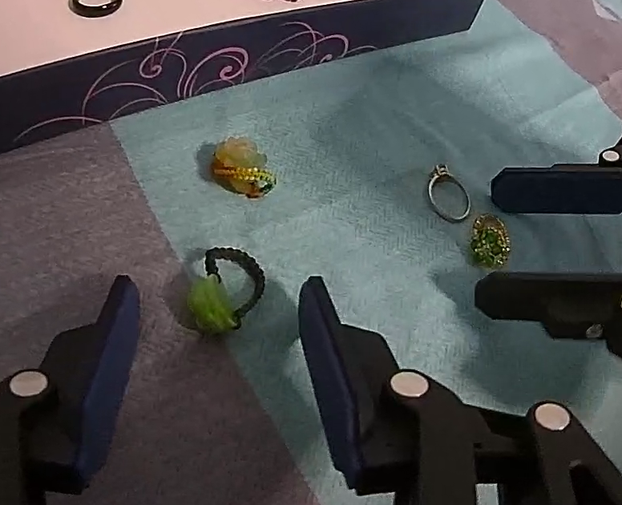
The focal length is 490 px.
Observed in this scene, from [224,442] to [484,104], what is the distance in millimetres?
177

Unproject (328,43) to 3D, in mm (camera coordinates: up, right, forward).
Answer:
(81, 9, 181)

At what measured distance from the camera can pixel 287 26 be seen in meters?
0.159

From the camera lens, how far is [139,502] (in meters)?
0.102

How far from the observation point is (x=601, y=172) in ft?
0.505

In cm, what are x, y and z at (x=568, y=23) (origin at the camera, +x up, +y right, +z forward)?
(14.9, 19.1, 28.9)

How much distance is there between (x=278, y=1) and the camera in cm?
20.7

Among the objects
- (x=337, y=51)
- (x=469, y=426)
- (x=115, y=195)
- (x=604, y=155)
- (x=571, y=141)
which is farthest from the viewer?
(x=571, y=141)

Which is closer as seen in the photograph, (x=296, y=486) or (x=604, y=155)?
(x=296, y=486)

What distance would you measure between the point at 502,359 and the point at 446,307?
0.026 m

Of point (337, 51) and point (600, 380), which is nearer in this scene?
point (600, 380)

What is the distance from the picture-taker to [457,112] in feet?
0.656

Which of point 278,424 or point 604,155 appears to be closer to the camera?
point 278,424

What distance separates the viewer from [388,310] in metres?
0.146

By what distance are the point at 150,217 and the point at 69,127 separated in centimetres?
4.2

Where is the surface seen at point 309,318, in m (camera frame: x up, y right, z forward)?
(-0.016, 0.000, 0.117)

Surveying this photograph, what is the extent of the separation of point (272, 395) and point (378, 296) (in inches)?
1.73

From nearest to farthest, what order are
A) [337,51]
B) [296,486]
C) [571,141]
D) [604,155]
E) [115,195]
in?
[296,486], [115,195], [604,155], [337,51], [571,141]

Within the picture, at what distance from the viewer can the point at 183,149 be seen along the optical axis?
153 millimetres

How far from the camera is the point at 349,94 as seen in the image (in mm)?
187

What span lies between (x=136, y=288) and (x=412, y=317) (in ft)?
0.262

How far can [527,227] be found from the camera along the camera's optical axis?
0.584 ft

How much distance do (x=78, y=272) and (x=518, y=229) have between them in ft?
0.498
